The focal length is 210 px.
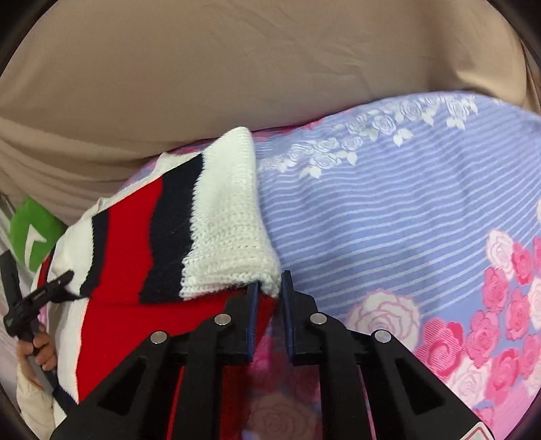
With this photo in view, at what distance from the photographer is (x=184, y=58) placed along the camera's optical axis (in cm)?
19.4

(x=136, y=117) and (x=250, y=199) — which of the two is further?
(x=136, y=117)

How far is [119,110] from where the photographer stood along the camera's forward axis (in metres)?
0.236

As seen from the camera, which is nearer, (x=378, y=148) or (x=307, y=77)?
(x=378, y=148)

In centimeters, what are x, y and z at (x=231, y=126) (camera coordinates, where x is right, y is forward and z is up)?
(-6.4, 30.6, 16.2)

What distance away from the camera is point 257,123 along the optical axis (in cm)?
30.3

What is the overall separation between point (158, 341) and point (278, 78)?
0.306m

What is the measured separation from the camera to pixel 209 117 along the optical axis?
285mm

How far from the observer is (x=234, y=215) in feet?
0.539

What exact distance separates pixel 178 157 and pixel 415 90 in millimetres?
406

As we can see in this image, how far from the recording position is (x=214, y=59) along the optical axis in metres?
0.203

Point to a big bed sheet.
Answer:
(389, 210)

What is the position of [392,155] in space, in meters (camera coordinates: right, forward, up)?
(0.118, 0.171, 0.070)

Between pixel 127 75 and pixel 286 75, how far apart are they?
0.769 feet

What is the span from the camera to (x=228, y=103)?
0.267 metres

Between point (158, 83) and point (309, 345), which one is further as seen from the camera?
point (158, 83)

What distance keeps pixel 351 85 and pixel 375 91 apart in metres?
0.040

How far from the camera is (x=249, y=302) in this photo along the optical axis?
3.77 inches
